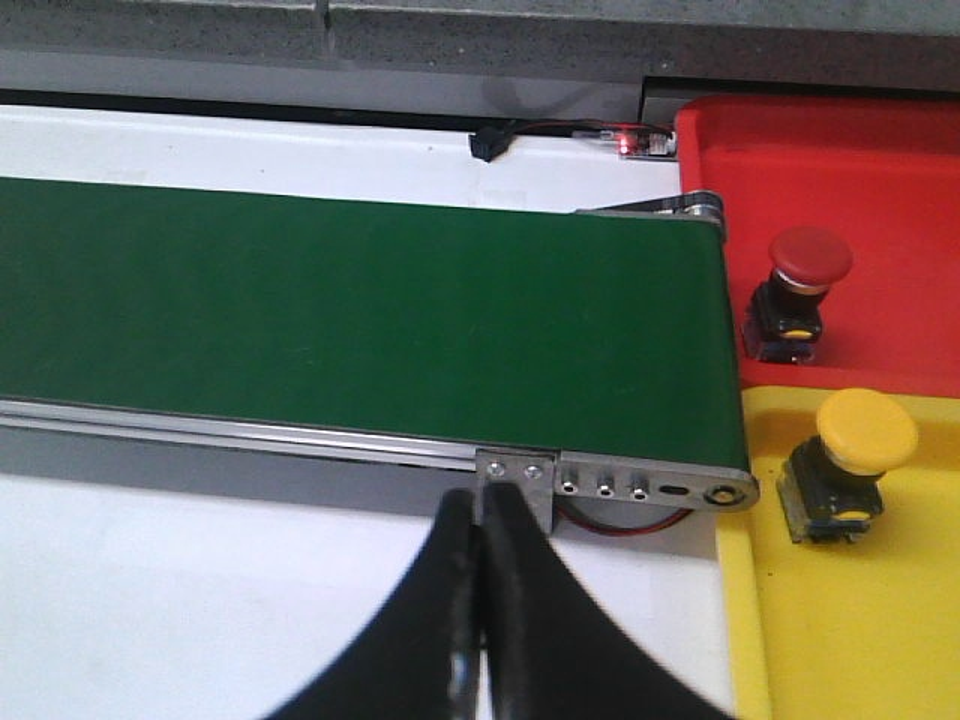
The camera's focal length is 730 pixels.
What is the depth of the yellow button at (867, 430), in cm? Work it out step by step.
Real size ~ 3.5 cm
Edge pixels: (867, 390), (867, 474)
Size in the image = 474 - 390 = 84 px
Depth = focal length * real size / size in the image = 730 * 3.5 / 84 = 30.4 cm
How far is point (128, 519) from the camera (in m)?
0.358
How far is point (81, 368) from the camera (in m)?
0.333
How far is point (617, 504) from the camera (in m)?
0.351
